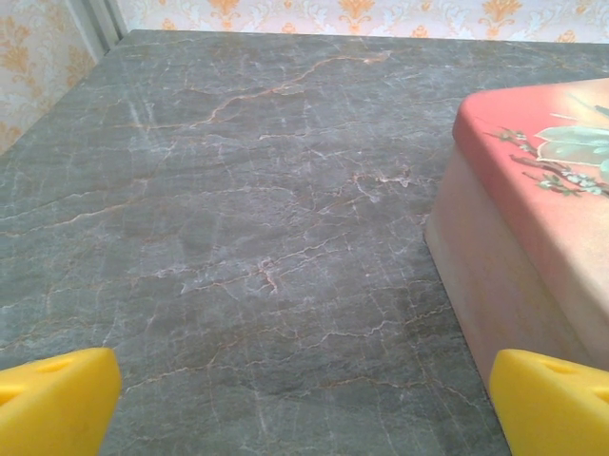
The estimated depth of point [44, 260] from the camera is 8.5 inches.
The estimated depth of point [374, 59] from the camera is 13.9 inches.
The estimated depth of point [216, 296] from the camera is 7.7 inches.
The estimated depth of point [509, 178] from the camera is 4.9 inches.
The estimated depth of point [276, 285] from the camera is 7.8 inches.
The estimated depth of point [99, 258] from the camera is 8.4 inches.
